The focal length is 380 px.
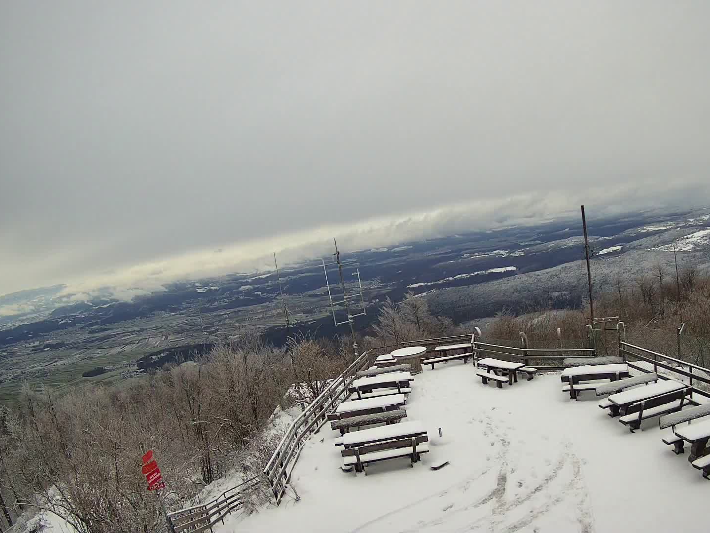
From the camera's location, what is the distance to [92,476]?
23.9m

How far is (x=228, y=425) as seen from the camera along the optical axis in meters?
31.5

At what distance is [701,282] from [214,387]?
184 feet

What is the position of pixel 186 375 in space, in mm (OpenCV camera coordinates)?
(-18070, 11951, 44292)

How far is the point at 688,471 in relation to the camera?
20.9 ft

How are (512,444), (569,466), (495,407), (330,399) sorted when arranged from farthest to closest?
(330,399), (495,407), (512,444), (569,466)

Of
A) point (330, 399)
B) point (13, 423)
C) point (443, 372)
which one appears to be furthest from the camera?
point (13, 423)

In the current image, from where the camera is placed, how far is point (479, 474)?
25.8 ft

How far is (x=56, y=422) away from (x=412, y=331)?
131 feet

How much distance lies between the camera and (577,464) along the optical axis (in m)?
7.43

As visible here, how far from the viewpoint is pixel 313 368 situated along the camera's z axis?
26064 mm

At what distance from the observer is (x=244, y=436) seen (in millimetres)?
31004

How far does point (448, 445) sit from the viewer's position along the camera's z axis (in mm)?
9406

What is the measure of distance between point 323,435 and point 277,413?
2361cm

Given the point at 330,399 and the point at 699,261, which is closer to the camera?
the point at 330,399

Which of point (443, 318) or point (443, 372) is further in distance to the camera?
point (443, 318)

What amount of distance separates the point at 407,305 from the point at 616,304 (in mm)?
27227

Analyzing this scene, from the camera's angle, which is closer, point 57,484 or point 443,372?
point 443,372

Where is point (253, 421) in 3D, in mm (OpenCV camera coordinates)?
(-8040, 12601, 32219)

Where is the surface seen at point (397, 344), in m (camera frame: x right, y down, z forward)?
(2.17, 3.86, 18.64)

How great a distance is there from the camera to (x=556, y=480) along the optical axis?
706 centimetres

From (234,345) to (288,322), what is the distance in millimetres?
38494

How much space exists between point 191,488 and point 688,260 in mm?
85942
